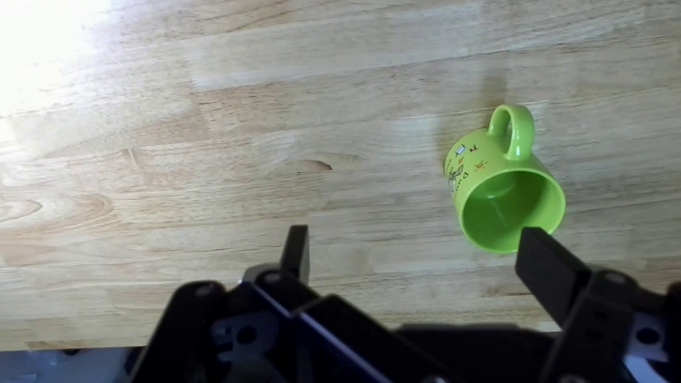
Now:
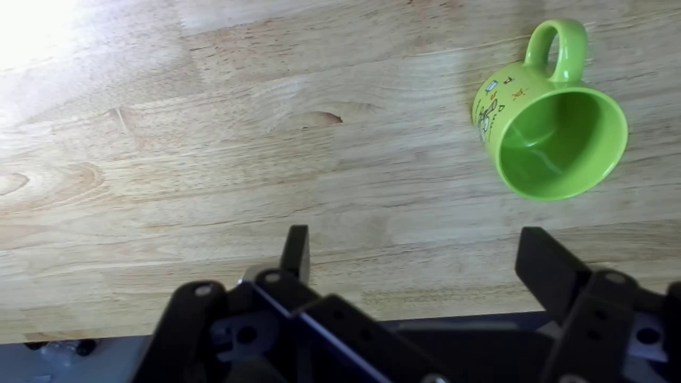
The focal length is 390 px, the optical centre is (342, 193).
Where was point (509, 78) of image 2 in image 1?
[474, 147]
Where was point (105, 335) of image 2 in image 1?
[105, 345]
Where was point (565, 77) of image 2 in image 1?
[517, 155]
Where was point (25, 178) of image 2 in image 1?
[39, 205]
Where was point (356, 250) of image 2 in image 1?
[341, 277]
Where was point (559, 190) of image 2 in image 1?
[512, 244]
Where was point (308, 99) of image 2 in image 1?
[302, 149]
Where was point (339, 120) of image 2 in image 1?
[329, 168]
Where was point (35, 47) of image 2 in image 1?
[57, 94]
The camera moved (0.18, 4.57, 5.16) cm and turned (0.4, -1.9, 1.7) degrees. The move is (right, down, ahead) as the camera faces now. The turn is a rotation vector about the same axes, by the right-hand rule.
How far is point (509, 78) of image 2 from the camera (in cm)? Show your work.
Same point in image 1: (474, 147)
Lens distortion: small
With the camera's turn undone = (474, 147) rotated by (-0.4, 1.9, -1.7) degrees = (487, 145)
Parallax in y = 145 - 78 = 67 px
Pixels from centre = 145 - 193 = -48 px
Depth = (focal length * move down - pixels from centre * move ahead) / parallax = (390 * 4.57 - (-48) * 5.16) / 67 = (1782.3 - (-247.68)) / 67 = 2029.98 / 67 = 30.3 cm
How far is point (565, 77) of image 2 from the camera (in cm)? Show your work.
Same point in image 1: (517, 155)
Lens distortion: small
With the camera's turn undone = (517, 155) rotated by (-0.4, 1.9, -1.7) degrees = (531, 152)
Parallax in y = 152 - 77 = 75 px
Pixels from centre = 152 - 193 = -41 px
Depth = (focal length * move down - pixels from centre * move ahead) / parallax = (390 * 4.57 - (-41) * 5.16) / 75 = (1782.3 - (-211.56)) / 75 = 1993.86 / 75 = 26.6 cm
